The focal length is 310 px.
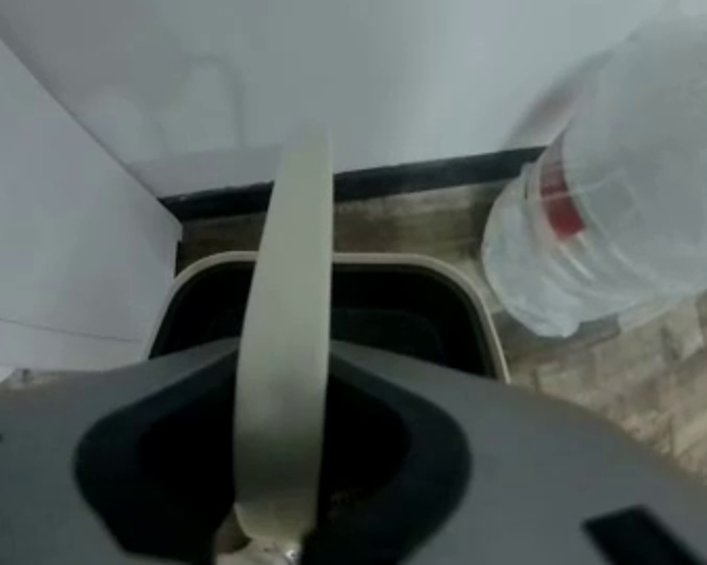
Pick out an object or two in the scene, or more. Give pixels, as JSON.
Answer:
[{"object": "bottle", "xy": [664, 181]}, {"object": "handle", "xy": [285, 321]}]

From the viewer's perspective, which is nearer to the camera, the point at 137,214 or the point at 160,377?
the point at 160,377

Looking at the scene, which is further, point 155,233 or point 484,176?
point 484,176

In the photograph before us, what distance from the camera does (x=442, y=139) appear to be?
1.499 ft

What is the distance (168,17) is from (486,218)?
619 millimetres

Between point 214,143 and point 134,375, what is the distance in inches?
14.99

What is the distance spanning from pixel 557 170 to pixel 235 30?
1.346 ft

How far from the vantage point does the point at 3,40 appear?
0.367ft

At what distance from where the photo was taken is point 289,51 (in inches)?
9.54

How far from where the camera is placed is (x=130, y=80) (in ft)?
0.717

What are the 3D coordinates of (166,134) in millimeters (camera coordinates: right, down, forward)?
(-233, -177, 315)

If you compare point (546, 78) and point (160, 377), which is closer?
point (160, 377)

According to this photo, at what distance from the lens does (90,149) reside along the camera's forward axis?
0.276 meters

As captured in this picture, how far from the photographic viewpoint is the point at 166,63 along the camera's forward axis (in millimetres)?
214

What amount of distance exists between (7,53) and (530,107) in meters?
0.661

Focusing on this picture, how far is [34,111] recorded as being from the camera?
177mm

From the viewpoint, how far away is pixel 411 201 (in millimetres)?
609

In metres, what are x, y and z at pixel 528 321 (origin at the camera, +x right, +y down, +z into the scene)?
(0.292, 0.075, 0.537)
